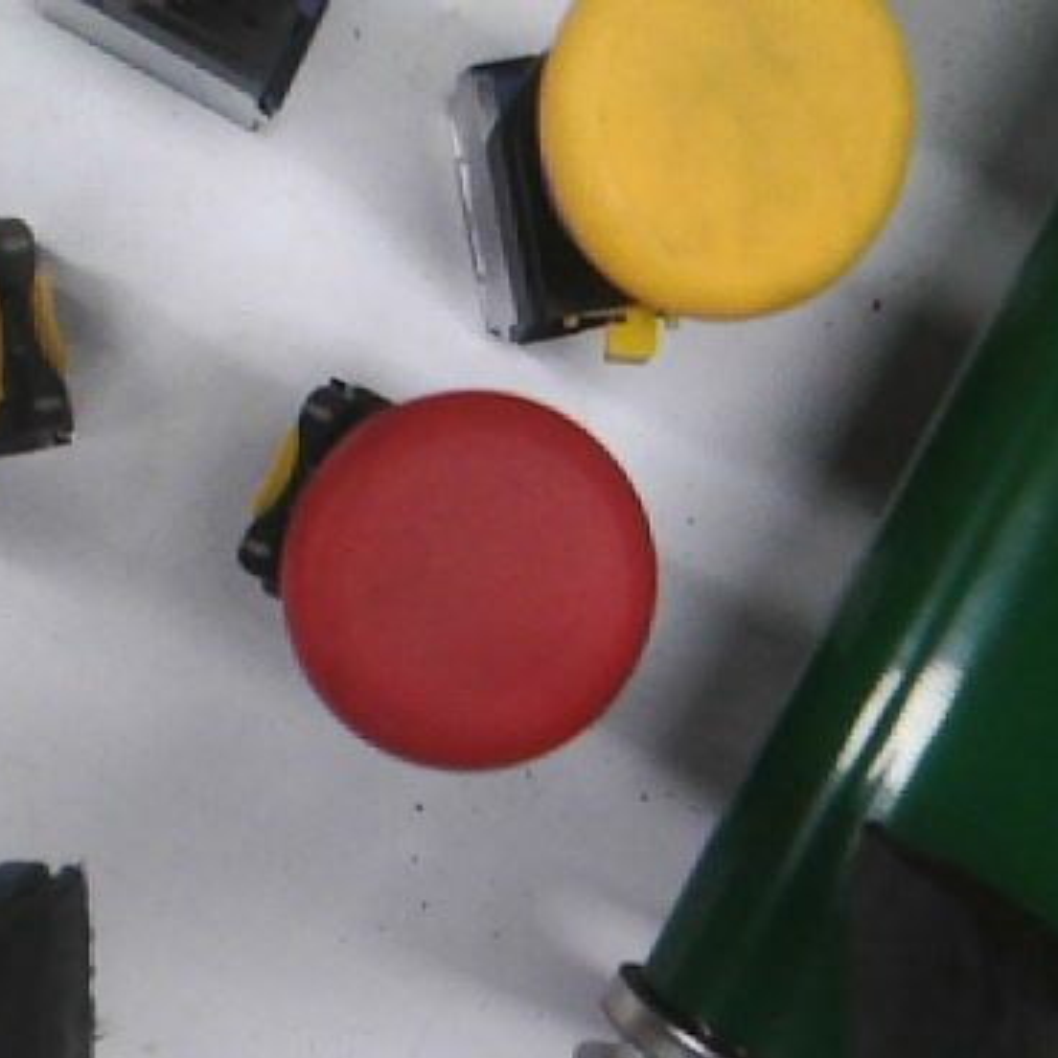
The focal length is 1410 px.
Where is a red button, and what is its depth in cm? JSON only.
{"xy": [467, 576], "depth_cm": 14.0}
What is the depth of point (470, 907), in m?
0.225
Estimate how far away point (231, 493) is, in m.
0.209
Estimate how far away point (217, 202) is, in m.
0.202
